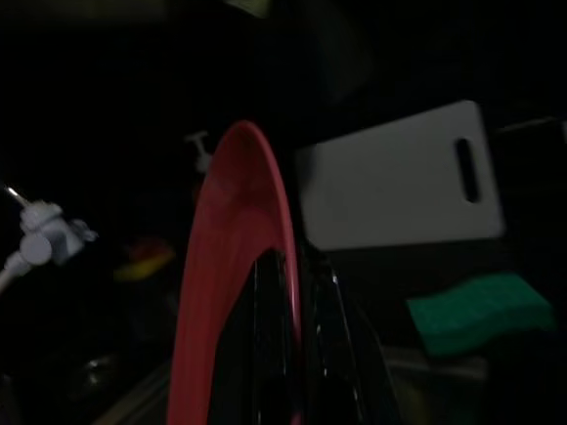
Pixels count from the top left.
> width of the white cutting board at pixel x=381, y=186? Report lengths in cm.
18 cm
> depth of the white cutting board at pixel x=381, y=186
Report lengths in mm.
626 mm
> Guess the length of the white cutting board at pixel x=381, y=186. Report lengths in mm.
307 mm
